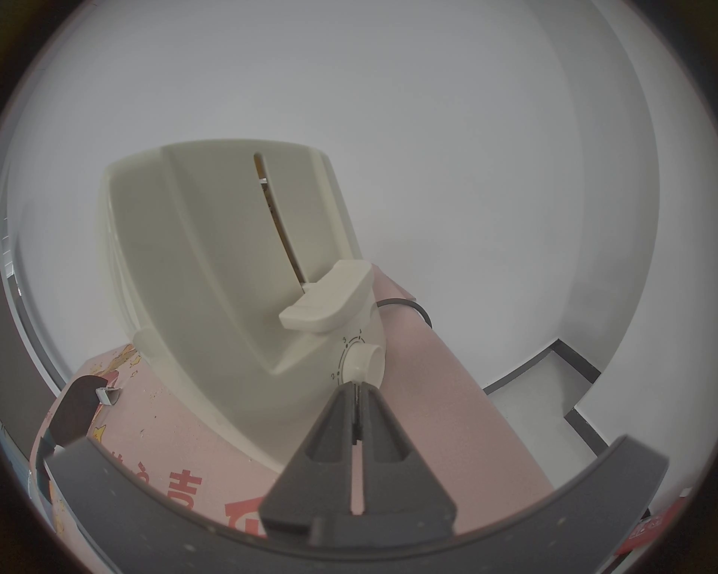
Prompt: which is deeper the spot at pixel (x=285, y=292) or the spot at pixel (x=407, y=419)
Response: The spot at pixel (x=407, y=419).

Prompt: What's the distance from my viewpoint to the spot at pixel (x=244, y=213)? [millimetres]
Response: 63 mm.

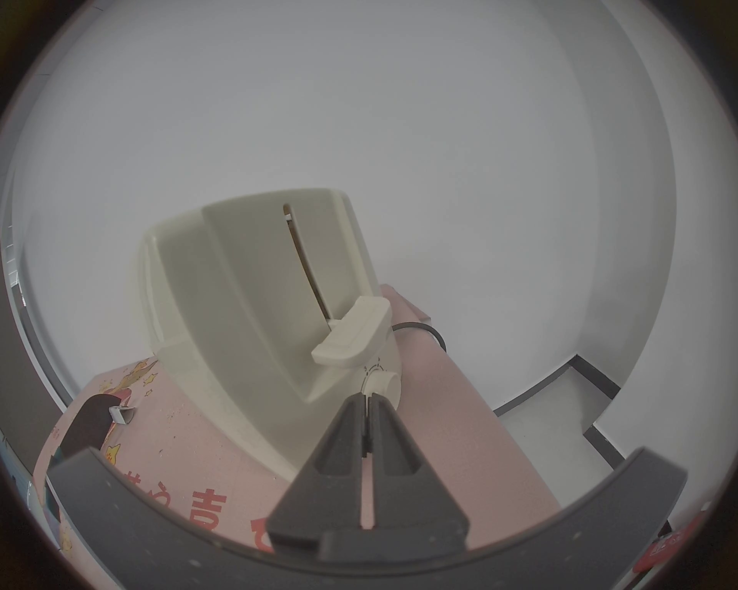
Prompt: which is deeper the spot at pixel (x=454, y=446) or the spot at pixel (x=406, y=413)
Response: The spot at pixel (x=406, y=413).

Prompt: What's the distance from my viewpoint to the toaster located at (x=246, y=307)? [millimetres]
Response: 63 mm.

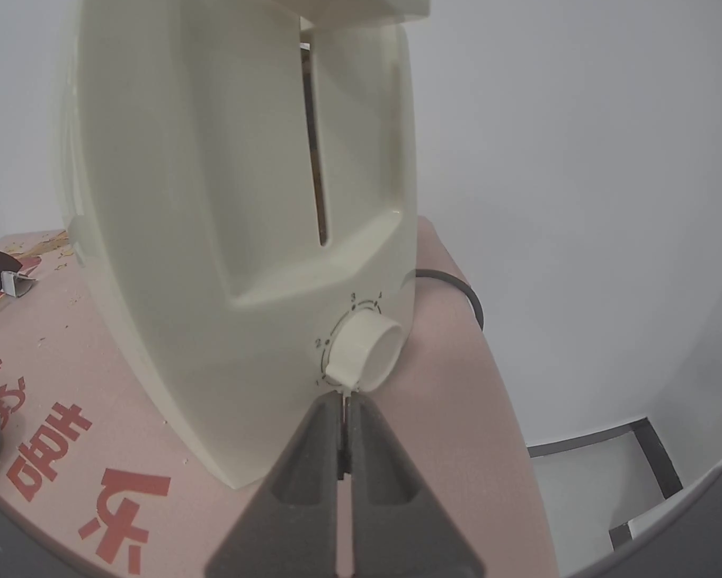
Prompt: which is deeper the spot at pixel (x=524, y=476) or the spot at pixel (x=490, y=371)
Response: The spot at pixel (x=490, y=371).

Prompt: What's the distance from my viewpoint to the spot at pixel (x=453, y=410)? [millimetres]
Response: 117 mm.

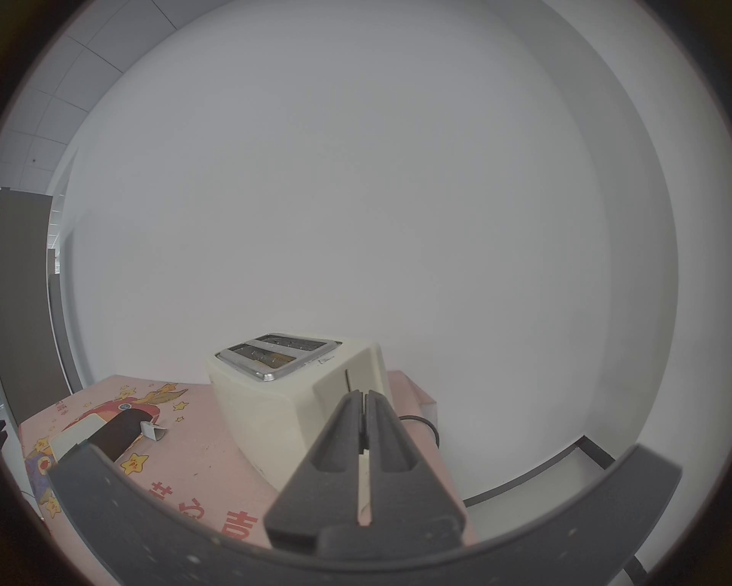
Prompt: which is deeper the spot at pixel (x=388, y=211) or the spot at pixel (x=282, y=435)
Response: The spot at pixel (x=388, y=211).

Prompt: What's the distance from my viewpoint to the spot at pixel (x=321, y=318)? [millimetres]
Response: 380 mm.

